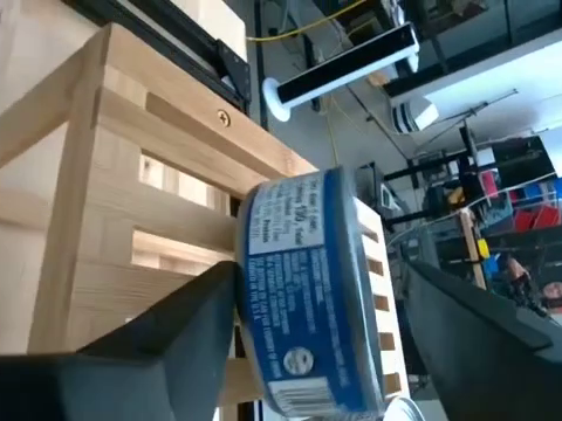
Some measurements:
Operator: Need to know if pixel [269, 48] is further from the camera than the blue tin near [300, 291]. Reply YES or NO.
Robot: YES
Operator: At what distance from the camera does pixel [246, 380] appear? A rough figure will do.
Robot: Maybe 13 cm.
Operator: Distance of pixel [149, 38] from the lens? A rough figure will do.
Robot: Pixel [149, 38] sits about 37 cm away.
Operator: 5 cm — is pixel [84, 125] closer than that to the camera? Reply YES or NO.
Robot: NO
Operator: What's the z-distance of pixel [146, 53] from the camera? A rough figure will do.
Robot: Estimated at 14 cm.
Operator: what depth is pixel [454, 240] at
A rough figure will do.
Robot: Pixel [454, 240] sits about 278 cm away.
